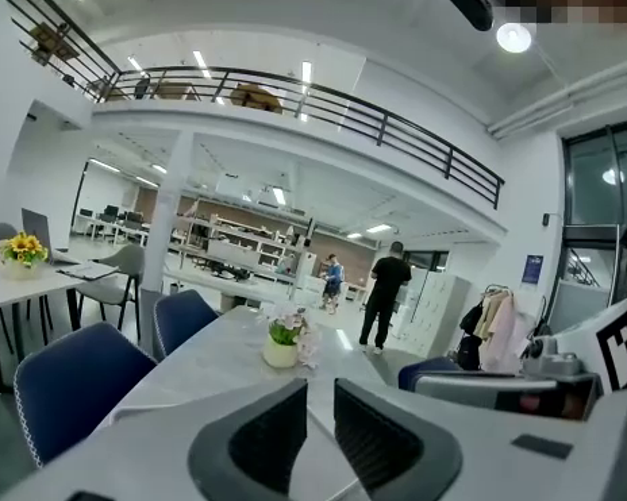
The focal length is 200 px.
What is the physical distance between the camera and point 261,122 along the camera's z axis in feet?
8.19

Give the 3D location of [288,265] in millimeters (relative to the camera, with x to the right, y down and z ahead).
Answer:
(-372, 216, 2998)

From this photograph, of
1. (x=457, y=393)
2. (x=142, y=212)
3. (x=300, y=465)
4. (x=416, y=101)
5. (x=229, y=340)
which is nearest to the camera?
(x=457, y=393)

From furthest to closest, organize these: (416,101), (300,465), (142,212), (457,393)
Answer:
(142,212) → (416,101) → (300,465) → (457,393)

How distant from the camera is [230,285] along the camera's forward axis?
3.13 meters

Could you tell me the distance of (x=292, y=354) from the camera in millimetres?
559

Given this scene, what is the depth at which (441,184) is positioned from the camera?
108.88 inches

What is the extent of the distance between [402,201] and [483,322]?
2.38 m

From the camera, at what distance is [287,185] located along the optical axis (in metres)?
4.41

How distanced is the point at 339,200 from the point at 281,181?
132.2 centimetres

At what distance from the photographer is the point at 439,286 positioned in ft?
11.87

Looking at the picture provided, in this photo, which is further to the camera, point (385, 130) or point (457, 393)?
point (385, 130)

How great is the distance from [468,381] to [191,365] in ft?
1.92

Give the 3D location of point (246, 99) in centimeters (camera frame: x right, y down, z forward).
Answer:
(-105.0, -241.0, 284.2)

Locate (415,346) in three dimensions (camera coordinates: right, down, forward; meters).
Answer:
(2.109, 1.934, 3.587)

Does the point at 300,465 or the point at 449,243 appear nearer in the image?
the point at 300,465

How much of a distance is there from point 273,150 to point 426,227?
3.49 metres

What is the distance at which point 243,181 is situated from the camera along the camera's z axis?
2650 millimetres

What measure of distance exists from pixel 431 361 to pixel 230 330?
90.7cm

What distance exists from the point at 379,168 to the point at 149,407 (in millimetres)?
3091

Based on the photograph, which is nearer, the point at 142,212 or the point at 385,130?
the point at 385,130

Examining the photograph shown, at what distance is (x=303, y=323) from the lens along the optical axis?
0.58 metres

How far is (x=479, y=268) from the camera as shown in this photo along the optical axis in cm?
324.9
